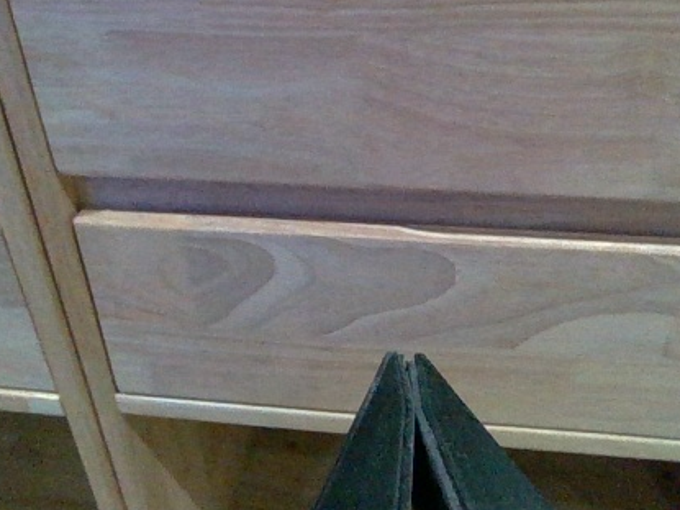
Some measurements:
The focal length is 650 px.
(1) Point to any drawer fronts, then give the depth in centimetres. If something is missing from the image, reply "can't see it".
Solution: 479,305, 37.2 cm
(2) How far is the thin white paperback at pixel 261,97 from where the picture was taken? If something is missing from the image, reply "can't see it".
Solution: can't see it
